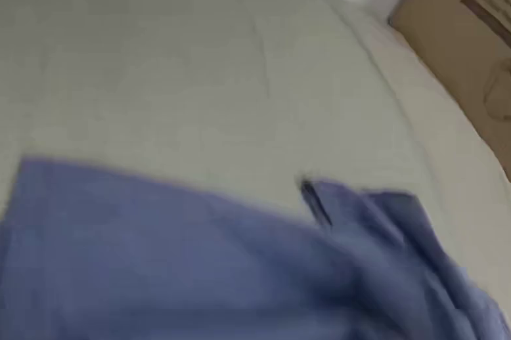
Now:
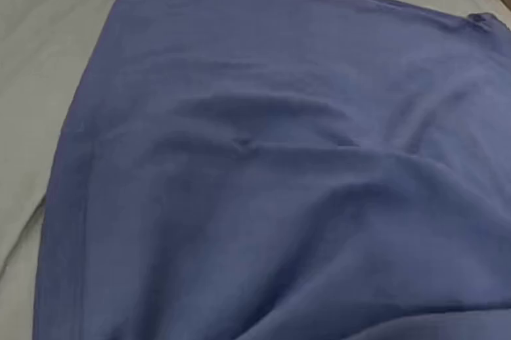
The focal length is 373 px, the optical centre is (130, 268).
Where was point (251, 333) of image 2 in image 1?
out of view
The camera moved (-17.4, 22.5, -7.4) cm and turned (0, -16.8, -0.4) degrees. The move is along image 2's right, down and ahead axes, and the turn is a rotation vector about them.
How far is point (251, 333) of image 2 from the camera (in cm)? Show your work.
Same point in image 1: out of view, so can't triangulate
Depth ≈ 13.2 cm
